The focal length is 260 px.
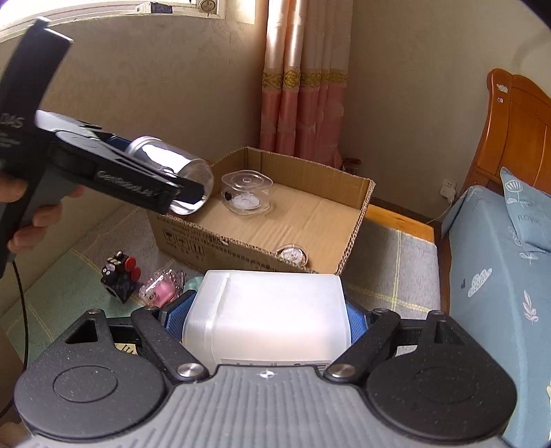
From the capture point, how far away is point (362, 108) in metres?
1.144

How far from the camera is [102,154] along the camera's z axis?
117 millimetres

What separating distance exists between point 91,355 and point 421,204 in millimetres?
1571

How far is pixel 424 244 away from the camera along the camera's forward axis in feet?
1.294

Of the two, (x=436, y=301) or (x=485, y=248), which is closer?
(x=436, y=301)

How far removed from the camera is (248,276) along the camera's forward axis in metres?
0.126

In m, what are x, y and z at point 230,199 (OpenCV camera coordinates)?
(-0.058, -0.058, 0.392)

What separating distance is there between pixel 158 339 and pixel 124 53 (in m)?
0.461

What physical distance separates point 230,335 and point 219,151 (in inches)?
26.13

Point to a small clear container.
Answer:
(246,195)

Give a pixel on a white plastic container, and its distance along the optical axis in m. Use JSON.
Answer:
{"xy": [267, 317], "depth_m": 0.108}

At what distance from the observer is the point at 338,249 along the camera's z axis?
13.79 inches

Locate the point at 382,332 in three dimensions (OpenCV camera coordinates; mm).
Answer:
(38, 32, 76)

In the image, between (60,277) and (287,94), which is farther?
(287,94)

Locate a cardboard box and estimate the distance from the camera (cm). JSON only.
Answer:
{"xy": [275, 221], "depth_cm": 39.3}

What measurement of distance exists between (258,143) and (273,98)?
222mm

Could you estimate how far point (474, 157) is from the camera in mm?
903

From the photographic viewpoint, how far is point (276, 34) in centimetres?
54.1

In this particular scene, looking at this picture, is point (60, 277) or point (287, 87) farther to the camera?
point (287, 87)

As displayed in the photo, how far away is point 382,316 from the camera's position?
0.088 metres
